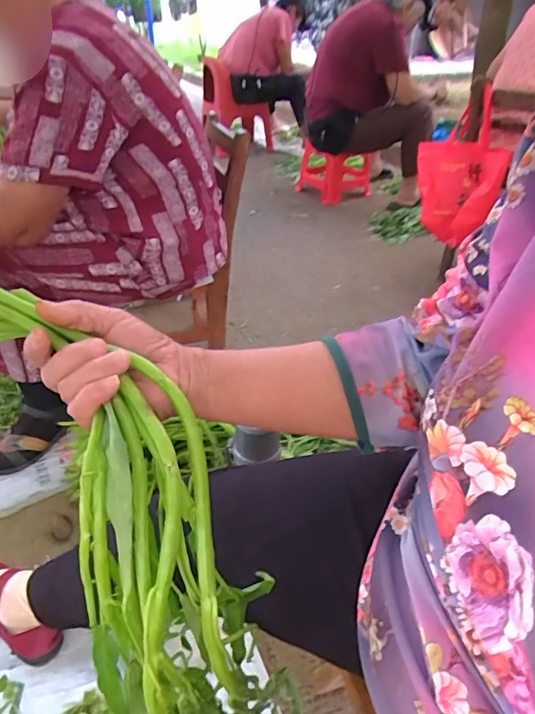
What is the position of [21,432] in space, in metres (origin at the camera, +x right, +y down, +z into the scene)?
(-0.506, 0.155, 0.976)

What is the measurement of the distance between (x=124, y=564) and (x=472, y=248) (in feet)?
1.012

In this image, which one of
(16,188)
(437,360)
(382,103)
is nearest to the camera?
(437,360)

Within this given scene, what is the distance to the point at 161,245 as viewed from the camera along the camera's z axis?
85.2 cm

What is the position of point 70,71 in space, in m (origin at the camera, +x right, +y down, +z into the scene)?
(-0.296, -0.429, 0.712)

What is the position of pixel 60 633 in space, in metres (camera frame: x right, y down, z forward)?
(-0.299, 0.400, 0.687)

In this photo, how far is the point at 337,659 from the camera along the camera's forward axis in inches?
16.41

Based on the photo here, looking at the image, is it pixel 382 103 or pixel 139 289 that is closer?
pixel 139 289

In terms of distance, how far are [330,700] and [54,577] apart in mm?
417

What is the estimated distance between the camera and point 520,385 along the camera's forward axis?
0.763 ft

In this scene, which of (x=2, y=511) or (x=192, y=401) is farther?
(x=2, y=511)

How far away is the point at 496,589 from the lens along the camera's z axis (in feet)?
0.730

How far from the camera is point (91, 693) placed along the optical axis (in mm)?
654

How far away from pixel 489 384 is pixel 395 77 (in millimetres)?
2075

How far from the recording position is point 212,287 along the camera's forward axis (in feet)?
3.488

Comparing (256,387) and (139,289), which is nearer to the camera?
(256,387)

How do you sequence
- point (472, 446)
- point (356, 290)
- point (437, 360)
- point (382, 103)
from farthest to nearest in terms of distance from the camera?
point (382, 103)
point (356, 290)
point (437, 360)
point (472, 446)

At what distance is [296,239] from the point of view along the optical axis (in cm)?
192.4

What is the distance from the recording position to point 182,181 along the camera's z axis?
2.877 ft

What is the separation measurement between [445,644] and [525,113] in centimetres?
141.9

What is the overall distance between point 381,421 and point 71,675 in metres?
0.626

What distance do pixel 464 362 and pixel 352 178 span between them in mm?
2348

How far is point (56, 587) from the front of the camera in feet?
2.109
